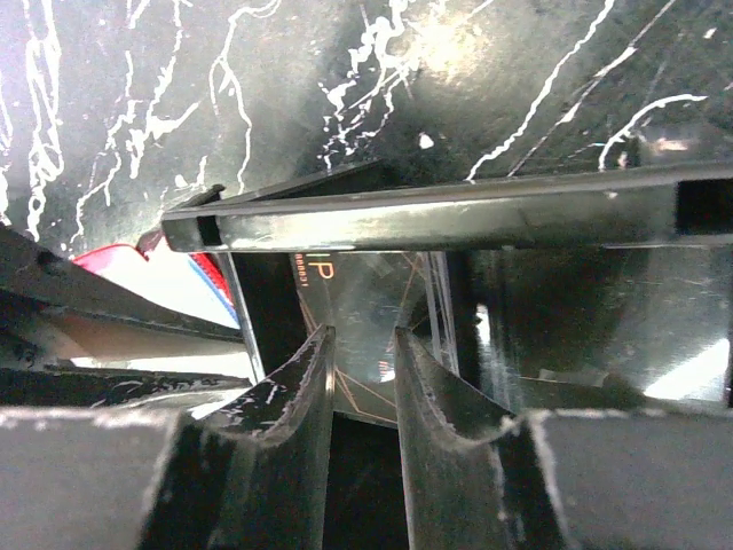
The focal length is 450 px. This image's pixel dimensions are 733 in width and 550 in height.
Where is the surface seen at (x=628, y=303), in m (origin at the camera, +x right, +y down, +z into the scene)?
(0.072, 0.007, 0.126)

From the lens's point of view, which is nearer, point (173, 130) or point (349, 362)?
point (349, 362)

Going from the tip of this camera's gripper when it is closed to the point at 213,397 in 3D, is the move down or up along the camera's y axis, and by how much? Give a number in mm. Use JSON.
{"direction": "down", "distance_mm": 25}

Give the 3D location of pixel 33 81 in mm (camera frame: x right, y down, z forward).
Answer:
(-182, -107, 239)

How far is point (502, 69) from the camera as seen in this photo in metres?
0.130

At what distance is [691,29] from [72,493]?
146mm

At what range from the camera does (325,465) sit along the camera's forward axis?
11.9 centimetres

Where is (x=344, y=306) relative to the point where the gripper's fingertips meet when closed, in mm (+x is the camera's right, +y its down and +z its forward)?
(-8, -10, 16)

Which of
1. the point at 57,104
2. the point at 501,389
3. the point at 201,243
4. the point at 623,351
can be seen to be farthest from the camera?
the point at 57,104

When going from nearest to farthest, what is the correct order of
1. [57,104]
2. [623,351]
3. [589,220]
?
[589,220], [623,351], [57,104]

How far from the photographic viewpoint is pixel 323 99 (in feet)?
0.529

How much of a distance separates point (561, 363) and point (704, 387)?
0.038m

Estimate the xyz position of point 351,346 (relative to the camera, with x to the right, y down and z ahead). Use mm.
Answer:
(-8, 25, 172)

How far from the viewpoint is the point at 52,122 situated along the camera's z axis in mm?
245

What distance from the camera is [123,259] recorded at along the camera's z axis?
0.259 meters

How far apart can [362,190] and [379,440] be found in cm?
9.6

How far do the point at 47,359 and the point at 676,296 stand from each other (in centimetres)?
20.8

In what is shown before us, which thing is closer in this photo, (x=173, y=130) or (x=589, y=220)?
(x=589, y=220)

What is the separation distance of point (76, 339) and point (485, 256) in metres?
0.143

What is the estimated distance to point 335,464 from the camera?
0.548ft

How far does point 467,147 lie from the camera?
0.143 m

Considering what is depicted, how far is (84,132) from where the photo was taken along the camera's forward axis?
0.234 metres

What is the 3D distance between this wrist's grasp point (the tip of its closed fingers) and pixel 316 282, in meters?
0.031

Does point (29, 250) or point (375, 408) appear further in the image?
point (375, 408)

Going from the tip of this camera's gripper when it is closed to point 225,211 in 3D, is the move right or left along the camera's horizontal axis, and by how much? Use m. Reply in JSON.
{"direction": "left", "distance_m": 0.029}

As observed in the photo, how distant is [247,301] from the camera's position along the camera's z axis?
0.158 metres

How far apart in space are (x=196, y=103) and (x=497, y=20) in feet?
0.420
